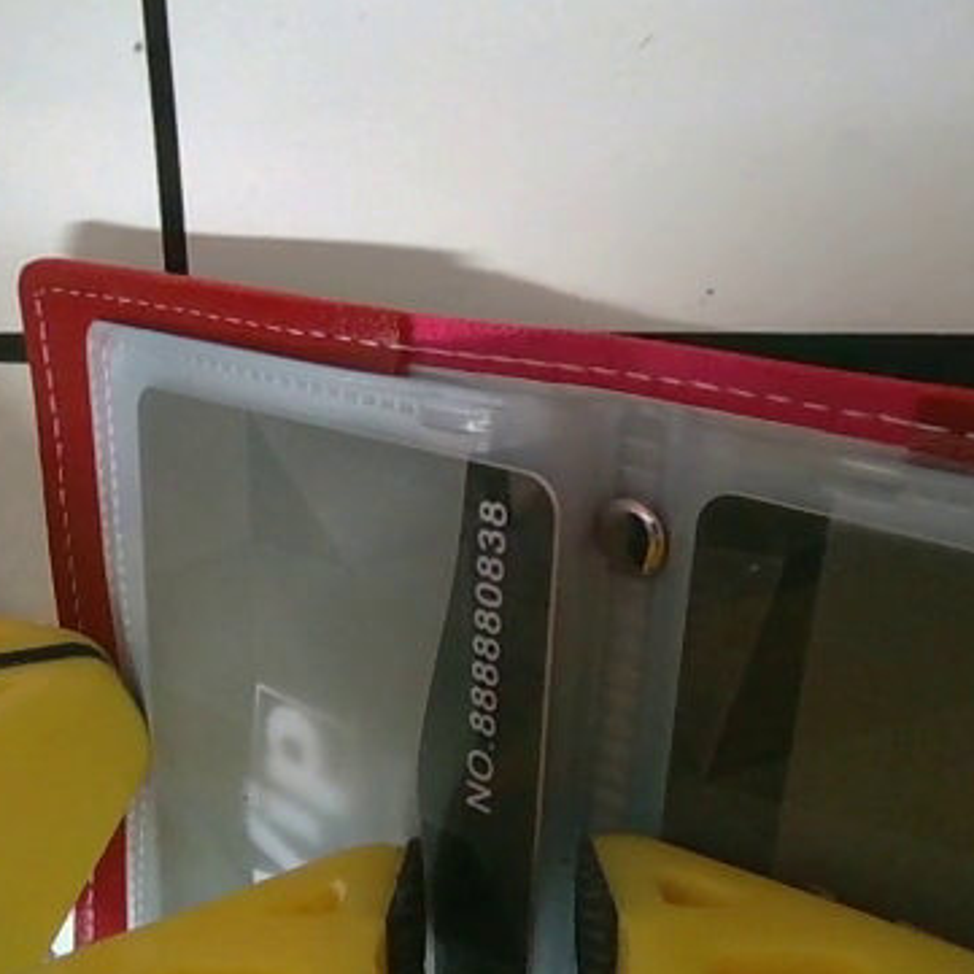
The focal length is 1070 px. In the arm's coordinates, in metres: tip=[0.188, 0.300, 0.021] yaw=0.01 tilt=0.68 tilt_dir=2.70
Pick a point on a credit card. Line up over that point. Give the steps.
Credit card: pixel (487, 629)
Spot straight below the gripper: (503, 895)
Error right in the picture ≈ 0.000 m
Error up in the picture ≈ 0.025 m
Picture right, in the arm's axes = (cos(yaw), sin(yaw)) = (cos(0.01), sin(0.01)) = (1.000, 0.010)
Picture up, in the arm's axes = (-sin(yaw), cos(yaw)) = (-0.010, 1.000)
Move = error right · picture right + error up · picture up = 0.000 · (1.000, 0.010) + 0.025 · (-0.010, 1.000) = (0.000, 0.025) m
New position = tip + move = (0.188, 0.300) + (0.000, 0.025) = (0.188, 0.325) m
Length of the move = √(0.000² + 0.025²) = 0.025 m
Already lined up (within 0.02 m)? 0.025 ≥ 0.02, so no
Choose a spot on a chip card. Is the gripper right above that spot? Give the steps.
Chip card: pixel (969, 735)
Spot straight below the gripper: (503, 895)
Error right in the picture ≈ 0.036 m
Error up in the picture ≈ 0.022 m
Picture right, in the arm's axes = (cos(yaw), sin(yaw)) = (cos(0.01), sin(0.01)) = (1.000, 0.010)
Picture up, in the arm's axes = (-sin(yaw), cos(yaw)) = (-0.010, 1.000)
Move = error right · picture right + error up · picture up = 0.036 · (1.000, 0.010) + 0.022 · (-0.010, 1.000) = (0.036, 0.022) m
New position = tip + move = (0.188, 0.300) + (0.036, 0.022) = (0.224, 0.322) m
Length of the move = √(0.036² + 0.022²) = 0.042 m
Lined up (within 0.02 m)? 0.042 ≥ 0.02, so no
